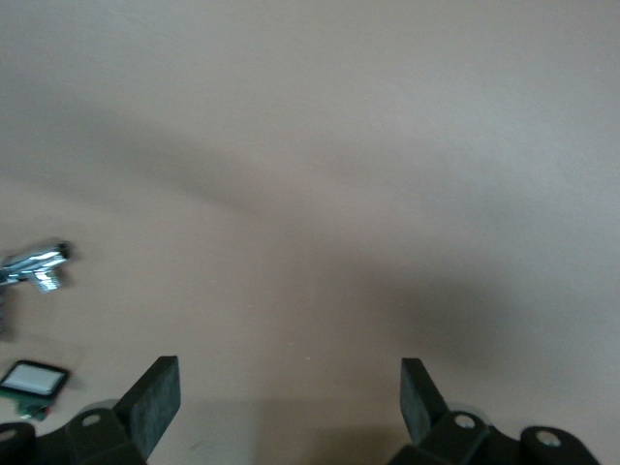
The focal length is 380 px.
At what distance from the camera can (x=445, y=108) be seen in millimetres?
302

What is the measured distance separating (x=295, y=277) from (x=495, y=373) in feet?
0.83

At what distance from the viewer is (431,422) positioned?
114 millimetres

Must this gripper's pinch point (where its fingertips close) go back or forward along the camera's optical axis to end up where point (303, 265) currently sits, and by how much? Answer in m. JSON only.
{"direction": "forward", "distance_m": 0.183}

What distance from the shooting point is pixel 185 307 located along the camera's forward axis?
14.04 inches

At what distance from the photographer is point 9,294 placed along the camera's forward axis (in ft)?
1.11

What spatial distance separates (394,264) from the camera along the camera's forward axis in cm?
35.3

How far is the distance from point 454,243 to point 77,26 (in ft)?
1.14

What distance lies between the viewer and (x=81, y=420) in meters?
0.10

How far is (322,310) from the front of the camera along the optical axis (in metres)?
0.37

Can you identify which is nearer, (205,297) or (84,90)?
(84,90)

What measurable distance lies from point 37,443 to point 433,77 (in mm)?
312

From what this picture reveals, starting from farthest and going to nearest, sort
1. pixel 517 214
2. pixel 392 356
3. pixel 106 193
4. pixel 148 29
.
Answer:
1. pixel 392 356
2. pixel 517 214
3. pixel 106 193
4. pixel 148 29

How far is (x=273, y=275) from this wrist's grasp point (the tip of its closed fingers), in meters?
0.19

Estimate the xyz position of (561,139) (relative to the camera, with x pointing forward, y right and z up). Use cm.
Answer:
(31.7, 21.1, 8.3)

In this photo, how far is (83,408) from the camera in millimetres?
396

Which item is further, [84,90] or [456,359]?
[456,359]

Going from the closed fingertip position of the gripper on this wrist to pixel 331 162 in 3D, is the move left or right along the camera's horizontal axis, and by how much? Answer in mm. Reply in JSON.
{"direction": "right", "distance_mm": 26}

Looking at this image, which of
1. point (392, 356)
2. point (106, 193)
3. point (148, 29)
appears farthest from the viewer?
point (392, 356)

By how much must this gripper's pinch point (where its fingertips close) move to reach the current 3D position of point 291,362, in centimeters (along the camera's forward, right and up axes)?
(22.5, -1.2, -6.9)

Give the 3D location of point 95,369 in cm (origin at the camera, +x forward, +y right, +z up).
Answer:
(37.8, -22.1, -13.5)

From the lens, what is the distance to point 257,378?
394 mm

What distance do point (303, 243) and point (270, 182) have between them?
6.3cm

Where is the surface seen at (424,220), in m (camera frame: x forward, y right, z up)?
(0.337, 0.100, 0.015)

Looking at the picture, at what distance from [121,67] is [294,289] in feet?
0.75

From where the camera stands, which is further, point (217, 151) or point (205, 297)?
point (205, 297)

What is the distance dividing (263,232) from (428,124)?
16.6 cm
